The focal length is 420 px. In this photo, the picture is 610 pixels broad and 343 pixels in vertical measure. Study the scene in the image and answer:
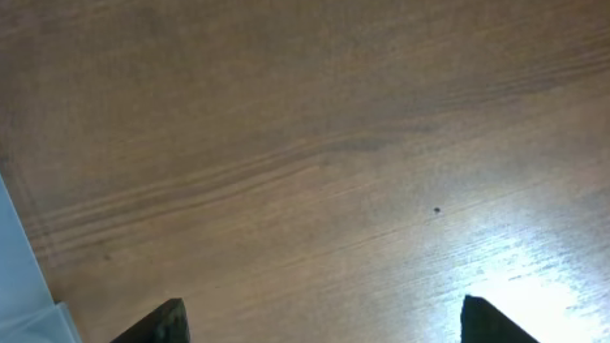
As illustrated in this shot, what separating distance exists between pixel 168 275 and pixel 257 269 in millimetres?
74

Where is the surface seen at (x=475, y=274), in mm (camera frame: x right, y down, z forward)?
(150, 91, 369)

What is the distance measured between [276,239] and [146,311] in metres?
0.126

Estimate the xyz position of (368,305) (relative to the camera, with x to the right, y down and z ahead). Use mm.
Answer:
(55, 117, 368)

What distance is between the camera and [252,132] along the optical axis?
0.351m

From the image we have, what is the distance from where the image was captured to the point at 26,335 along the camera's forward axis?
356 millimetres

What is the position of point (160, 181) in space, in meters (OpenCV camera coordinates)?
(-0.118, 0.009, 0.352)

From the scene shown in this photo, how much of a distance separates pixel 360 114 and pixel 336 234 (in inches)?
4.07

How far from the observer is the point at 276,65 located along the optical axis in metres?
0.348

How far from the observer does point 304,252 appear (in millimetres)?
362

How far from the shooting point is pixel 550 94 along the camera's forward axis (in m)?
0.358

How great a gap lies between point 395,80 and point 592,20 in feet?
0.593

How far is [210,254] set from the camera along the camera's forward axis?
35.9cm

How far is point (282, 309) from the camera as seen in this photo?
36.5 cm

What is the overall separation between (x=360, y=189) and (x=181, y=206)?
0.150 m

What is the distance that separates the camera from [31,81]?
1.120 ft

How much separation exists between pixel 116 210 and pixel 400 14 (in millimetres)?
286

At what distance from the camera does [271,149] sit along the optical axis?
1.159ft
